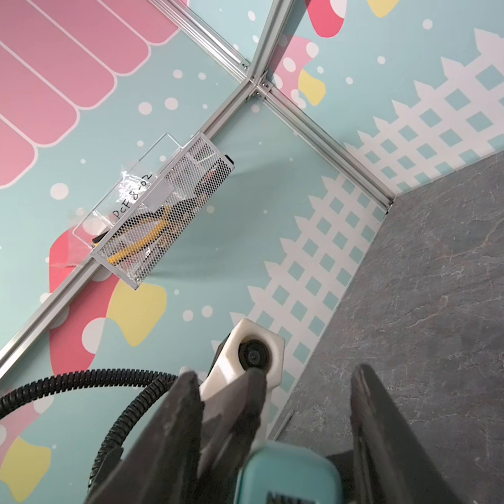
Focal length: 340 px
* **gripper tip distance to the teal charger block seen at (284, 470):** 0.6 inches.
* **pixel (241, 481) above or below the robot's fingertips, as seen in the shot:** Below.
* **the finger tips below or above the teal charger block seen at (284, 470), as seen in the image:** Above.
